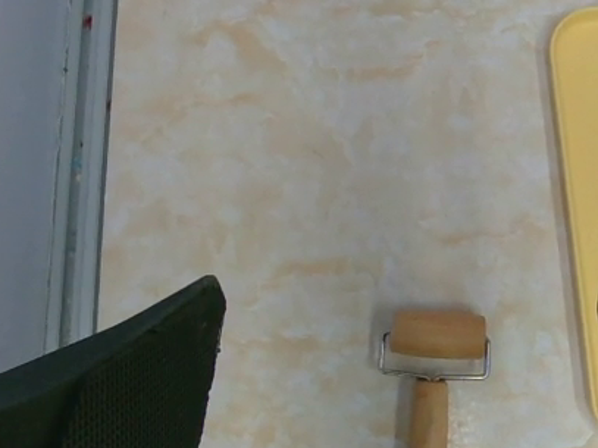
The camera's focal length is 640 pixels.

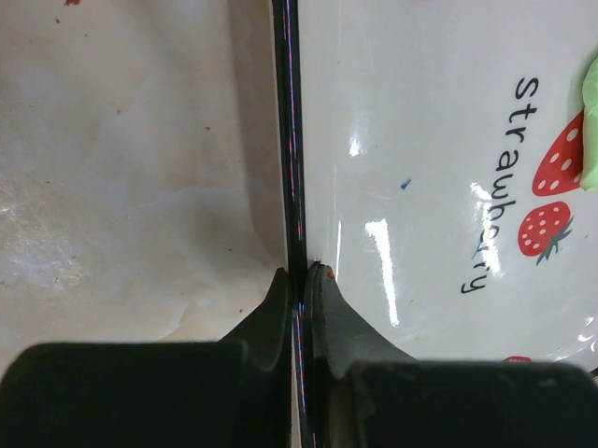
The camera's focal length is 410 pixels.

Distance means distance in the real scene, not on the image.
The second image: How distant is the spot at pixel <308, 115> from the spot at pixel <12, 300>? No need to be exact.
11 cm
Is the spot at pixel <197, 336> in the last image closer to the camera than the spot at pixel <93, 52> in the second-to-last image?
yes
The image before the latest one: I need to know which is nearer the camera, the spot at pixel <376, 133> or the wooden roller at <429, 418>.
the wooden roller at <429, 418>
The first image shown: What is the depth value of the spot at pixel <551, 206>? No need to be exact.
42 cm
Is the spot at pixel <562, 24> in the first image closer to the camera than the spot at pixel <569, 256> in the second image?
no
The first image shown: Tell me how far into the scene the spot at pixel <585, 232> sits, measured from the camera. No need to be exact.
41 cm
